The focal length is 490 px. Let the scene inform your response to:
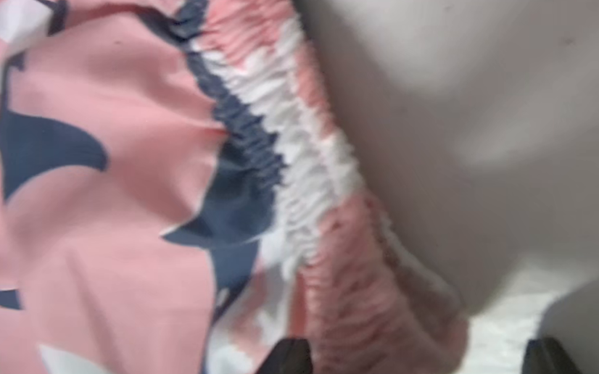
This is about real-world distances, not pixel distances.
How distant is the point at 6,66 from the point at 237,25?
0.080 metres

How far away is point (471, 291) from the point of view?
0.101 m

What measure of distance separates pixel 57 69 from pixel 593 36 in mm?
123

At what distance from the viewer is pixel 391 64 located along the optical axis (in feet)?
0.318

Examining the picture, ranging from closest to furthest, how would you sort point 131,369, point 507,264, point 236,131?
point 507,264, point 236,131, point 131,369

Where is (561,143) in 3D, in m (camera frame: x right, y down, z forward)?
(0.045, -0.006, 0.076)

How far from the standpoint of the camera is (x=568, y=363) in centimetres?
8.3

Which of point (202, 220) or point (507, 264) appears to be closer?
point (507, 264)

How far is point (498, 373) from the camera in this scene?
0.103 metres

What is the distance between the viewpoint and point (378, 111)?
104 mm

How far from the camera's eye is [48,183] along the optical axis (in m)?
0.151

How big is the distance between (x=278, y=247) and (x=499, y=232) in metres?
0.049

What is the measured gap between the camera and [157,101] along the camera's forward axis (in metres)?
0.120

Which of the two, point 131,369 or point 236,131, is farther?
point 131,369

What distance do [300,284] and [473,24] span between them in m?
0.063

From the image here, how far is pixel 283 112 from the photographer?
0.351 ft

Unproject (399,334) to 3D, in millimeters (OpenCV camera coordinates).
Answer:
(21, 27, 104)

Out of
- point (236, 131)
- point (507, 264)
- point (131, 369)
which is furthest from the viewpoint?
point (131, 369)

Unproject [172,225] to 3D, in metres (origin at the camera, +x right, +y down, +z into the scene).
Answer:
(-0.027, 0.007, 0.125)

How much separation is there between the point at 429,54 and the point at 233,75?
44 mm

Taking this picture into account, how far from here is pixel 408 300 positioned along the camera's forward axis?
0.347 feet

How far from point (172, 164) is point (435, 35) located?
0.224ft

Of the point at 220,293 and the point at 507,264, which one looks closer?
the point at 507,264
